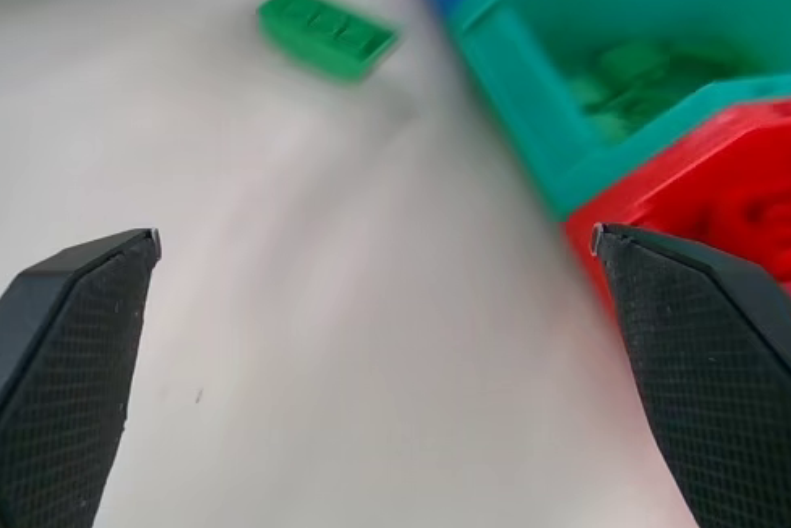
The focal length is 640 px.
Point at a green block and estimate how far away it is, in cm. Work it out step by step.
Location: (311, 26)
Edge pixels: (264, 5), (378, 59)
Size in pixels = sqrt((378 - 264)^2 + (59 - 5)^2) = 126 px
Real size ≈ 5.9 cm
Depth = focal length * real size / size in pixels = 640 * 5.9 / 126 = 30.0 cm
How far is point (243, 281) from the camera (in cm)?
23.8
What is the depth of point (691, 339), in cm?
7.7
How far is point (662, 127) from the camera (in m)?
0.199
